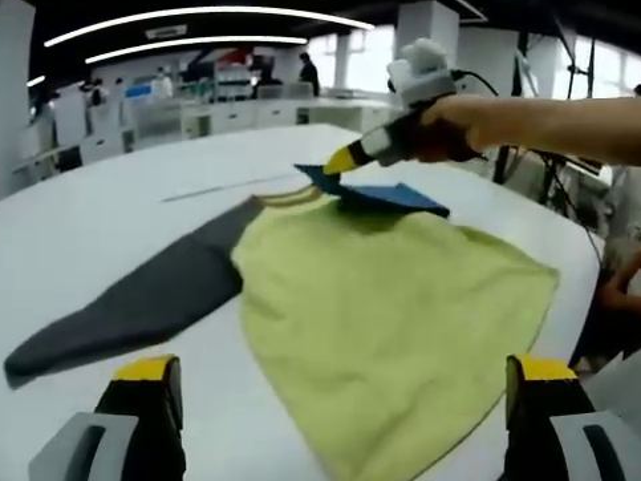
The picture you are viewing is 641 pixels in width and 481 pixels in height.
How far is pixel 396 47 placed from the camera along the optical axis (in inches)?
153.13

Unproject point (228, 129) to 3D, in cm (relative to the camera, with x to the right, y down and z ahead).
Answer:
(-79.5, -94.0, 219.4)

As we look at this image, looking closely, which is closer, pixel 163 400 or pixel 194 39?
pixel 163 400

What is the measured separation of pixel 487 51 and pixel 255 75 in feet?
13.978

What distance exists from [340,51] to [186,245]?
671.7cm

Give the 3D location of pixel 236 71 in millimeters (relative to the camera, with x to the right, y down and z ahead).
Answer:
(-1813, -3515, 4956)

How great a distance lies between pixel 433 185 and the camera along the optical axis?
0.574 metres

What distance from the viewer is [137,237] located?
0.354 metres

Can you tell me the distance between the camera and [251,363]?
202mm

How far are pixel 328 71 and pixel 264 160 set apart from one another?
6.435m

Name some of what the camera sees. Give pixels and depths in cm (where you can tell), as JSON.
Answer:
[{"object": "white round table", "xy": [52, 247]}, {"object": "blue sleeve", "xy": [390, 197]}, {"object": "faint strip", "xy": [220, 188], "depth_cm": 51.4}, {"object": "dark grey sleeve", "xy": [132, 307], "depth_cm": 23.2}]

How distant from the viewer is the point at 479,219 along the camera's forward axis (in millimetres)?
434

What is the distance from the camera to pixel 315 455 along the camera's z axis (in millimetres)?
141

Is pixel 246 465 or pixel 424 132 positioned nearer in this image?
pixel 246 465

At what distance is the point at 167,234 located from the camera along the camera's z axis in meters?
0.362

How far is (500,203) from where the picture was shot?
51.0 centimetres

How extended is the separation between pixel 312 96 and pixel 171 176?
3.554 metres

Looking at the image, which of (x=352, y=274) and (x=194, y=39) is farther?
(x=194, y=39)
